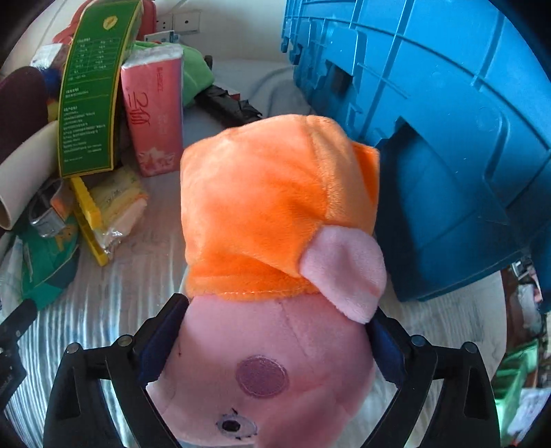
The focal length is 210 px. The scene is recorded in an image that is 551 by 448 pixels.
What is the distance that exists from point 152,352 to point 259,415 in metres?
0.046

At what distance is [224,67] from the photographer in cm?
37.3

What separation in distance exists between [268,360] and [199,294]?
0.128ft

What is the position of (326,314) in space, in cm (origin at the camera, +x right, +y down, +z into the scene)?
(2.1, 3.1, 7.6)

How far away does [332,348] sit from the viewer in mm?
69

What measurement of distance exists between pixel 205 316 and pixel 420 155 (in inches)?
5.69

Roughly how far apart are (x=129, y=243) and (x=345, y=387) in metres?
0.168

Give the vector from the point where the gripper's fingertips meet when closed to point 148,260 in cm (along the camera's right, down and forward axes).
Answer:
(-9.1, -1.7, 0.8)

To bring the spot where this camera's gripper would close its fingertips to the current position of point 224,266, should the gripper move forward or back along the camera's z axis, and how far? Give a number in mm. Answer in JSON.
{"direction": "back", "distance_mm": 48}

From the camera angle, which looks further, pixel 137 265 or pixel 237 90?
pixel 237 90

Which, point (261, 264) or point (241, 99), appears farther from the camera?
point (241, 99)

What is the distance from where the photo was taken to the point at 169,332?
76mm

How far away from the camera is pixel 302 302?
0.250 ft

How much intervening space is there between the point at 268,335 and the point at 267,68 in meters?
0.547

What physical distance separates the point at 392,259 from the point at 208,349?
15.1 cm

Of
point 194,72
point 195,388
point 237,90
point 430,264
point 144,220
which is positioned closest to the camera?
point 195,388

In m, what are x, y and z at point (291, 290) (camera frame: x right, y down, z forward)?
(0.007, 0.021, 0.077)

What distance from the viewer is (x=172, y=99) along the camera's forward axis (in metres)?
0.125

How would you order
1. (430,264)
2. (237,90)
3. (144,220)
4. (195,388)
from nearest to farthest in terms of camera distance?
(195,388) → (430,264) → (144,220) → (237,90)

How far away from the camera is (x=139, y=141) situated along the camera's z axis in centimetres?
13.9

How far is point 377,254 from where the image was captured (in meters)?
0.074

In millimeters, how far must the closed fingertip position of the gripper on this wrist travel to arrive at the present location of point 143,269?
94

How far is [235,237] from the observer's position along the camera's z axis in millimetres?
79

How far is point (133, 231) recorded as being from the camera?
146 mm

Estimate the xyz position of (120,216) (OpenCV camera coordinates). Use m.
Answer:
(-0.108, -0.012, 0.124)

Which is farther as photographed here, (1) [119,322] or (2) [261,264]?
(1) [119,322]

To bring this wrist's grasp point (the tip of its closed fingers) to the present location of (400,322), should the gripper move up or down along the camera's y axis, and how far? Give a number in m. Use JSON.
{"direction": "down", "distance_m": 0.036}
